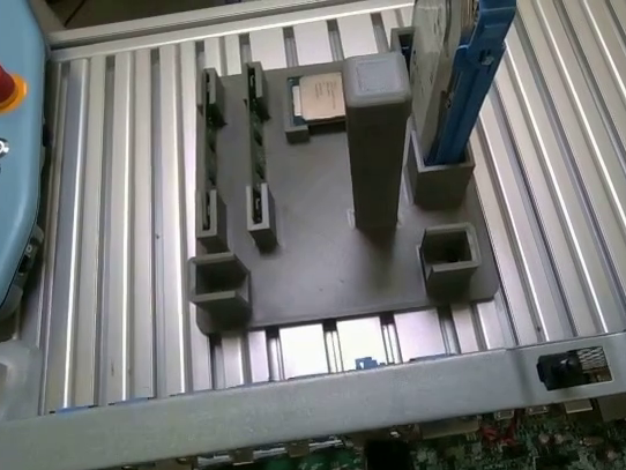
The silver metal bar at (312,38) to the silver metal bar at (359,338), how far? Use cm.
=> ~27.1 centimetres
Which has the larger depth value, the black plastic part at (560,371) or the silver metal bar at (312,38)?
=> the silver metal bar
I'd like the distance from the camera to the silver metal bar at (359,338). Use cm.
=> ~30.6 centimetres
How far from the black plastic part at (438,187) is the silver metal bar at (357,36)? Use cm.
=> ~17.7 centimetres
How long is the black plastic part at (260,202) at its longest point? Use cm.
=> ~4.6 centimetres
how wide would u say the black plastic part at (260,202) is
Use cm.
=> ~1.9 centimetres
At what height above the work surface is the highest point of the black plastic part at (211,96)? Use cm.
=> ~3.6 centimetres
